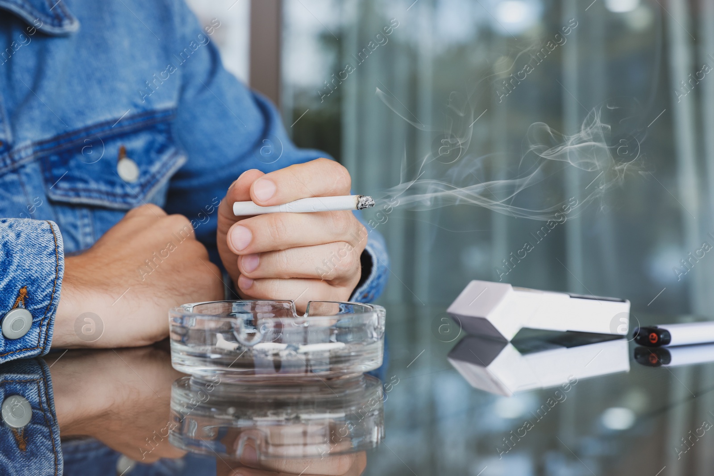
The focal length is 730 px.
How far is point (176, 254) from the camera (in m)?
0.374
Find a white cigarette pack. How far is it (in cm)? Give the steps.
Location: (535, 310)
Edge pixels: (448, 308), (628, 316)
Size in pixels = √((628 − 448)² + (316 − 308)²) = 180 px
True size ≈ 8.8 cm
Distance from the camera = focal length × true size ÷ size in pixels = 730 × 8.8 ÷ 180 = 35.7 cm
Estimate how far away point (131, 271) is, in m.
0.345
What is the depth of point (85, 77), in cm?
46.7
